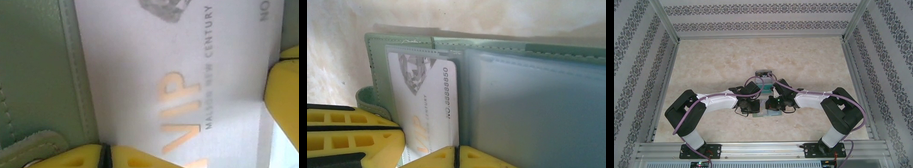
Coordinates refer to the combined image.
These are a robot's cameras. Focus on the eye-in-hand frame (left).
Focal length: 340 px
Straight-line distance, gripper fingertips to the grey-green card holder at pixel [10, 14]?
2.0 inches

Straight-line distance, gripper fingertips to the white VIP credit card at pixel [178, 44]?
1.5 inches

